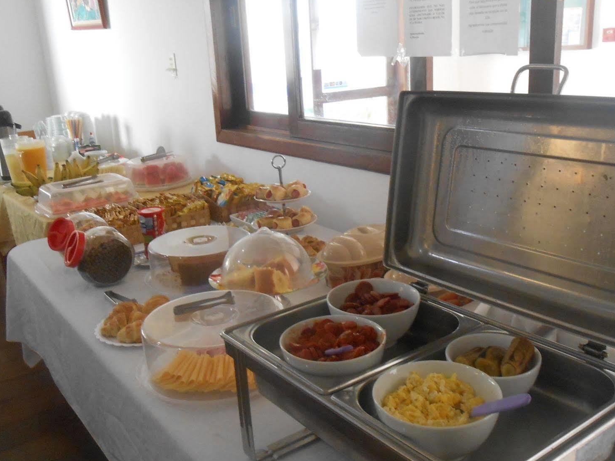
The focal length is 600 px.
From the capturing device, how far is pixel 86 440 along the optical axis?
171cm

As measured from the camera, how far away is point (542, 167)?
2.41 ft

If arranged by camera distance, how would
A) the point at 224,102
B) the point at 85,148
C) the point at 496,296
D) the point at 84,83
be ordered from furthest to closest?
the point at 84,83
the point at 85,148
the point at 224,102
the point at 496,296

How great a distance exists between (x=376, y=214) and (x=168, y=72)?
1.29 meters

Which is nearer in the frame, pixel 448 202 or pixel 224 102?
pixel 448 202

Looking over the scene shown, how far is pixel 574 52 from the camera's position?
87.6 inches

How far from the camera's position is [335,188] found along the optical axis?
68.1 inches

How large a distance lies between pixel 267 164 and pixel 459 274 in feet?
4.11

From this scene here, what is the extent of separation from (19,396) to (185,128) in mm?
1164

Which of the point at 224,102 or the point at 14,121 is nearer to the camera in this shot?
the point at 224,102

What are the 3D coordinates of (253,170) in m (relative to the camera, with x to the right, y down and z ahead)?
(-0.18, -0.21, 2.08)

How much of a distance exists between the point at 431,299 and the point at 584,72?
6.61 feet

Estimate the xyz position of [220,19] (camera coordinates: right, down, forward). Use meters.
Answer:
(-0.30, -0.71, 2.07)

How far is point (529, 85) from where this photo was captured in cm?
116

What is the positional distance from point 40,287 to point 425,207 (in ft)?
3.11

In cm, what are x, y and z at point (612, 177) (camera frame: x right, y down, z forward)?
(35, -6, 67)

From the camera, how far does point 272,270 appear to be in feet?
3.73

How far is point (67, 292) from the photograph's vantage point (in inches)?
52.7

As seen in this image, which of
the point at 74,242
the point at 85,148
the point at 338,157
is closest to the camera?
the point at 74,242

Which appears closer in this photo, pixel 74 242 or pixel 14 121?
pixel 74 242

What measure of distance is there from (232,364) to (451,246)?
36 centimetres

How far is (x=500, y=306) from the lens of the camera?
0.73 meters

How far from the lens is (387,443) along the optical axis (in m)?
0.51
